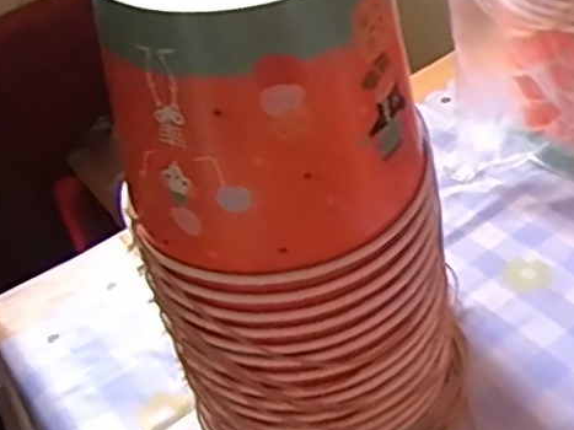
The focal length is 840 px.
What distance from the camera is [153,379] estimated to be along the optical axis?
0.549m

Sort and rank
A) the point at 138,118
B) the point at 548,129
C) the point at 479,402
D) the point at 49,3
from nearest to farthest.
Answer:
the point at 138,118 → the point at 479,402 → the point at 548,129 → the point at 49,3

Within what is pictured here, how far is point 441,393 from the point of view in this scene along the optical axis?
497 millimetres

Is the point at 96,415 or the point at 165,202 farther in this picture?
the point at 96,415

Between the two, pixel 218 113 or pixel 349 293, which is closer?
pixel 218 113

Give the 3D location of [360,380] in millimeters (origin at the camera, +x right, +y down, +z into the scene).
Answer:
(39, 87, 450)

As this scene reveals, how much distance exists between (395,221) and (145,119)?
12.9 centimetres

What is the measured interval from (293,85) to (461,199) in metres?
0.322

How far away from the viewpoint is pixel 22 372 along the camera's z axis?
569mm

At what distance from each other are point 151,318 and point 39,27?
1.595ft

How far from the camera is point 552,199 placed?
61.6cm

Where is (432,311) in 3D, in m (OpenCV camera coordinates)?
(0.080, 0.053, 0.467)

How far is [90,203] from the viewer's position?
1.119 m

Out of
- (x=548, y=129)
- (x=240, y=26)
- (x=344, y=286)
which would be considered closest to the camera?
(x=240, y=26)

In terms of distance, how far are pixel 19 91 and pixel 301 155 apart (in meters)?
0.734

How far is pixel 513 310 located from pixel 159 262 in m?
0.244

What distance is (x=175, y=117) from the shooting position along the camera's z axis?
1.165 ft

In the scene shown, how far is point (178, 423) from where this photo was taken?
519mm

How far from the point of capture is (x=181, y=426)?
51.6 centimetres

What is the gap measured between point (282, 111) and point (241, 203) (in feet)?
0.166

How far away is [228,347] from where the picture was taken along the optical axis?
0.437 meters

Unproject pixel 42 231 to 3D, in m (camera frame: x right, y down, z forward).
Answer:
(-0.320, 0.021, 1.125)
